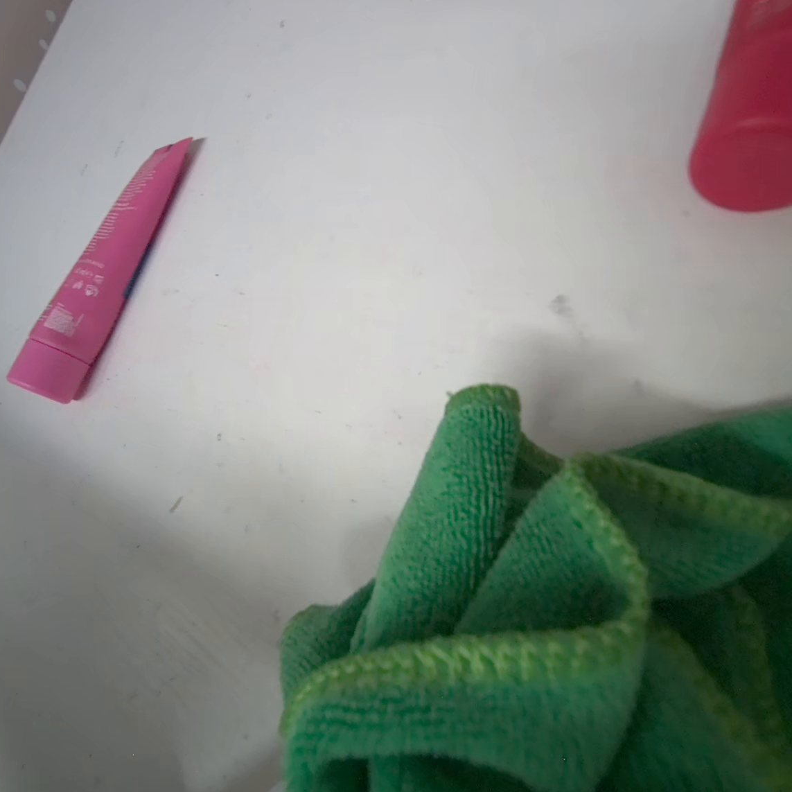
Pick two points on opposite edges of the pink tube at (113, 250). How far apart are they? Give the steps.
Physical size ~ 13.0 cm
Opposite edges: (38, 393), (170, 145)
Size in pixels = sqrt((170 - 38)**2 + (393 - 145)**2) = 281 px
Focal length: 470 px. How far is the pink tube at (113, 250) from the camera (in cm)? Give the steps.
Distance from the camera = focal length * physical size / size in pixels = 470 * 13.0 / 281 = 21.7 cm
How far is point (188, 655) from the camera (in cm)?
15.2
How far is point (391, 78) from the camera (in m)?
0.17
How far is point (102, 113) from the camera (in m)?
0.31
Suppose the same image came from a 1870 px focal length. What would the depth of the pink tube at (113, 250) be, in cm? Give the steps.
Distance from the camera = focal length * physical size / size in pixels = 1870 * 13.0 / 281 = 86.5 cm
